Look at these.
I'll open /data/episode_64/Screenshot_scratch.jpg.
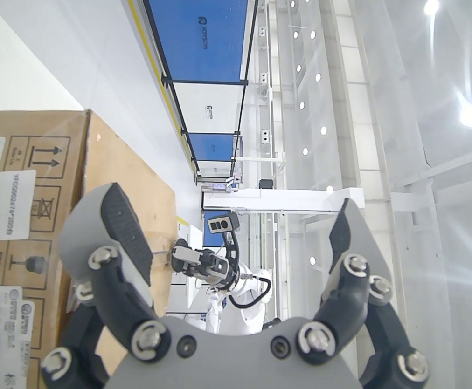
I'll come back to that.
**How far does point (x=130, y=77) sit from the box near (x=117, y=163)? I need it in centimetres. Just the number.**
225.7

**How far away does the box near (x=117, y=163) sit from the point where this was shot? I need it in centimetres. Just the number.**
20.6

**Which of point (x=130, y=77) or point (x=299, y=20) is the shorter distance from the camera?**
point (x=130, y=77)

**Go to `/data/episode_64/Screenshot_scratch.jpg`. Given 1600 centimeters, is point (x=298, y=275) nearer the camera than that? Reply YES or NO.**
YES.

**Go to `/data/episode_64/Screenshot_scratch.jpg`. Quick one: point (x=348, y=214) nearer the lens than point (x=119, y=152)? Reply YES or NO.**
YES.

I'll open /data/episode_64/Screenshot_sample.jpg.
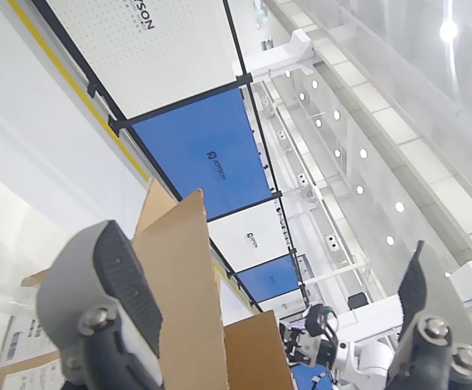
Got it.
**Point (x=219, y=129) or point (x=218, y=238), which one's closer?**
point (x=219, y=129)

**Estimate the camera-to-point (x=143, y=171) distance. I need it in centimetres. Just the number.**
283.2

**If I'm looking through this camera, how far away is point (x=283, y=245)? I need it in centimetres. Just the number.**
433.3

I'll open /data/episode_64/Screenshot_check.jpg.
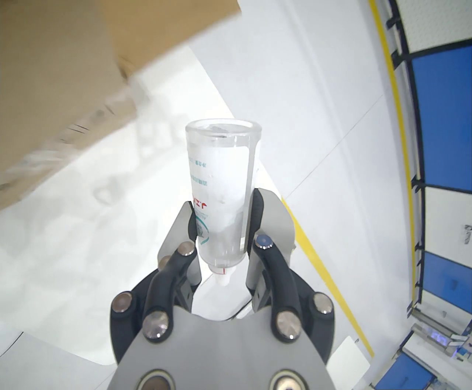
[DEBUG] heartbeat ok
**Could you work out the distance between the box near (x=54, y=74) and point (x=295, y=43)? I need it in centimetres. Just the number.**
140.5

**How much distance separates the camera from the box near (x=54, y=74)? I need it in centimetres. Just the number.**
12.7

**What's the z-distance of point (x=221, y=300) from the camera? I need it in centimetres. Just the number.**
123.6

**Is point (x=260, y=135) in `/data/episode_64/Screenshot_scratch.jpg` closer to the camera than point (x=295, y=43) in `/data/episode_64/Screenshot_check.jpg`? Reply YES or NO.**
NO.

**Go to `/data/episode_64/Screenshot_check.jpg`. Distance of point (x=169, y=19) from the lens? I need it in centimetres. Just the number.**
13.9

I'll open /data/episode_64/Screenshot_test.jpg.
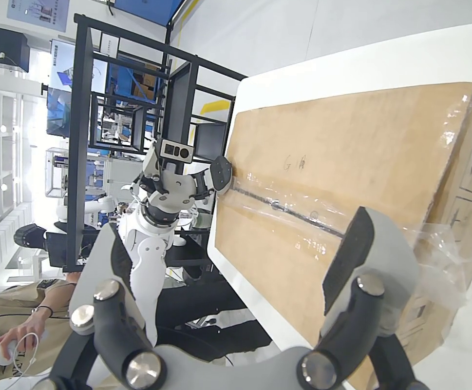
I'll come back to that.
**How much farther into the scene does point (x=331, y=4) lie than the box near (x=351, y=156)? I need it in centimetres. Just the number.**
95.2

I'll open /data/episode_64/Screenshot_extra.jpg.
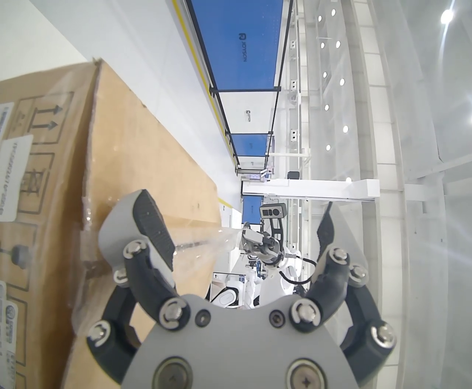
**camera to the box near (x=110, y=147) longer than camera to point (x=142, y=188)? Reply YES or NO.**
NO.

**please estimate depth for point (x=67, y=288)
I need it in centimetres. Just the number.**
8.6

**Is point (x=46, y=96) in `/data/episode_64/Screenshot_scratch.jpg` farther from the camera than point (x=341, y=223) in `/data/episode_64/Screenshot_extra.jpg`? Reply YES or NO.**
YES.

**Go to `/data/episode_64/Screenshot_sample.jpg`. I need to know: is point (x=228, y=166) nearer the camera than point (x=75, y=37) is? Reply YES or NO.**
NO.

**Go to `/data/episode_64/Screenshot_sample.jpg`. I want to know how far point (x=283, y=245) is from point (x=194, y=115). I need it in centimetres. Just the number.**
243.5

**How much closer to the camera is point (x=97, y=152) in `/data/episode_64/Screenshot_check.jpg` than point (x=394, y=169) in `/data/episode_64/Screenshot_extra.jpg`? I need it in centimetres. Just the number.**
445.0

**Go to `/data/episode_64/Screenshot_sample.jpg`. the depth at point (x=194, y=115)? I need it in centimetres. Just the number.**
266.0

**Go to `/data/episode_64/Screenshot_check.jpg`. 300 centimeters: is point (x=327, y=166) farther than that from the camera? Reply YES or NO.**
NO.

